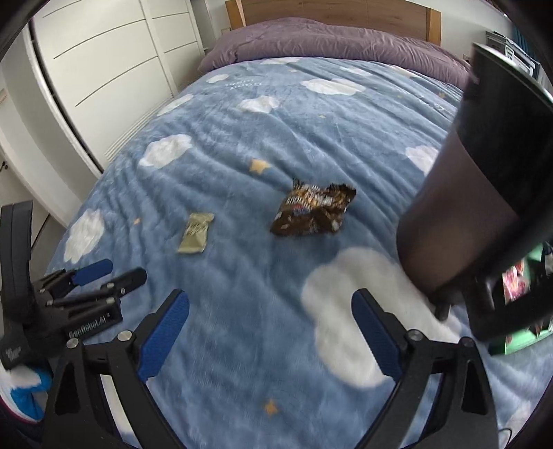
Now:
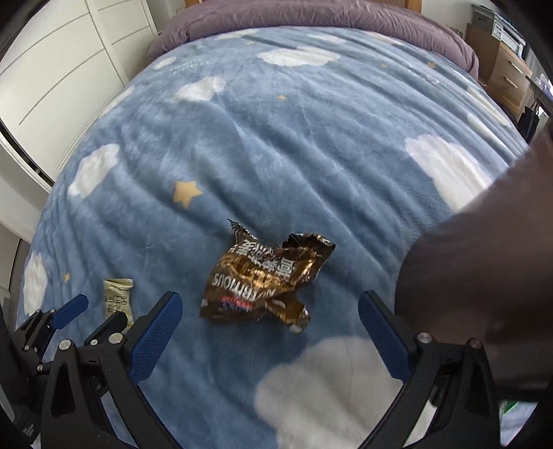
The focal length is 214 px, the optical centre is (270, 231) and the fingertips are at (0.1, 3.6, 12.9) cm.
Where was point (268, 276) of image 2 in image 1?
[318, 202]
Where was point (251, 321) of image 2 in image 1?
[304, 234]
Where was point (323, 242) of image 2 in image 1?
[350, 188]
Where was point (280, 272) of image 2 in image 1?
[325, 201]
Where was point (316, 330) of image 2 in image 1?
[345, 241]
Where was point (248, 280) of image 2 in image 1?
[308, 201]
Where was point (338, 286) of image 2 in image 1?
[358, 221]
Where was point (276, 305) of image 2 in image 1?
[324, 214]
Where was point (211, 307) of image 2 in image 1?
[282, 218]
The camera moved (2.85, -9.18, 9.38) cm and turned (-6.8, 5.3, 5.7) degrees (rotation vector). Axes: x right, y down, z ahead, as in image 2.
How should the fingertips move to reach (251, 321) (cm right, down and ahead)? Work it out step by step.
In image 1: (304, 234)
Lens distortion: small
Without the rotation = (304, 234) rotated by (6.8, -5.3, -5.7) degrees = (283, 206)
Shift in y = 206 - 321 = -115 px
Pixels from centre = 206 - 231 = -25 px
Depth = (focal length * move down - pixels from centre * move ahead) / shift = (214 * (-9.18) - (-25) * 9.38) / (-115) = (-1964.52 - (-234.5)) / (-115) = -1730.02 / (-115) = 15.0 cm
Right of the camera ~ -1.4 cm
Down from the camera ~ 6.8 cm
From the fingertips = (right, down, depth) - fingertips = (-1.4, 6.8, 15.0) - (0.1, 3.6, 12.9) = (-1.5, 3.2, 2.1) cm
Would the fingertips close on that exact spot? no
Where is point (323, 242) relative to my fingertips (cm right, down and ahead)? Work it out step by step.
In image 1: (350, 188)
Lens distortion: too large to triangulate
Depth ~ 13.6 cm
Right of the camera ~ 3.5 cm
Down from the camera ~ 0.8 cm
From the fingertips = (right, down, depth) - fingertips = (3.5, 0.8, 13.6) - (0.1, 3.6, 12.9) = (3.4, -2.8, 0.7) cm
Would the fingertips close on that exact spot? no
